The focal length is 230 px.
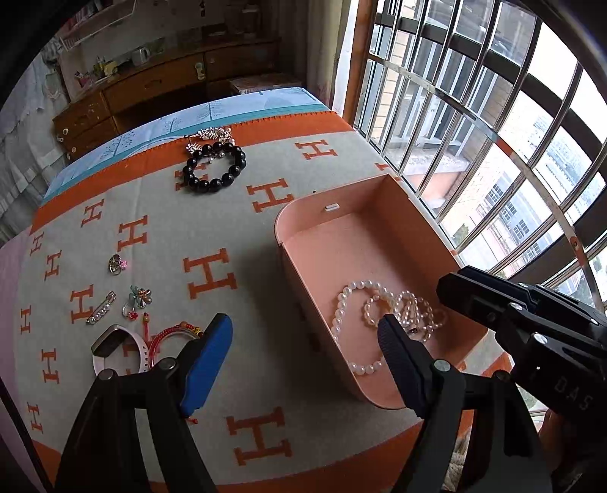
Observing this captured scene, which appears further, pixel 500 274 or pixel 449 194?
pixel 449 194

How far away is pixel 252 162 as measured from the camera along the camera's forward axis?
0.921 ft

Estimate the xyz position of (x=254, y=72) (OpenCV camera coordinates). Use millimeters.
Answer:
(-217, -838, 797)

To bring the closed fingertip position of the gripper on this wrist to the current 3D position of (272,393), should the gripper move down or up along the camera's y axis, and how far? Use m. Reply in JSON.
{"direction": "down", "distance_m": 0.069}

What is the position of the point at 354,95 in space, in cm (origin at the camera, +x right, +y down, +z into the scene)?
(21.6, -66.8, 77.9)

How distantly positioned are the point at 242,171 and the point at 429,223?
22.2 centimetres

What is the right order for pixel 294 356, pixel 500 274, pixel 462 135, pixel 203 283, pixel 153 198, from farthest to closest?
pixel 462 135
pixel 500 274
pixel 153 198
pixel 203 283
pixel 294 356

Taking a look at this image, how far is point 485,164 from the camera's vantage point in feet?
1.348

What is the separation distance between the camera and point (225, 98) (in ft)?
1.320

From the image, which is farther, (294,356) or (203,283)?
(203,283)

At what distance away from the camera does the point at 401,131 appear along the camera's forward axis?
27.62 inches

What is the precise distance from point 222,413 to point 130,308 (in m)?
0.132

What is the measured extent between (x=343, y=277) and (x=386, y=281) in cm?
4.0

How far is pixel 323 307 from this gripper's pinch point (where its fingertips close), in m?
0.061

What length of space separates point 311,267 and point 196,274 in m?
0.107

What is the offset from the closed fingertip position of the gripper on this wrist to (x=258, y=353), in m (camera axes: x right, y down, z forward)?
(-0.034, 0.041, 0.040)

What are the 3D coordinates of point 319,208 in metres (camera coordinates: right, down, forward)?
(0.016, -0.044, 0.208)

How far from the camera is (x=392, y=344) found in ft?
0.300

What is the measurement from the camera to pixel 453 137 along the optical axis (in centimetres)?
49.5

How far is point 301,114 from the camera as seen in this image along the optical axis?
1.163 ft

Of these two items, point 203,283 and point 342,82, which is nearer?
point 203,283

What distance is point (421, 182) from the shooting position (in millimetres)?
652

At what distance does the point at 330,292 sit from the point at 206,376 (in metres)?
0.137

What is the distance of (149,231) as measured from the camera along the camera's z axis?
0.222 meters

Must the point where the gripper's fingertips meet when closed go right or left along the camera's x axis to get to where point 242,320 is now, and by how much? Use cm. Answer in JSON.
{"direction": "left", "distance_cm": 4.9}

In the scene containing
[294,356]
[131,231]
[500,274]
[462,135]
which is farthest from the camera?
[462,135]

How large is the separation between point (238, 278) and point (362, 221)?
0.136 m
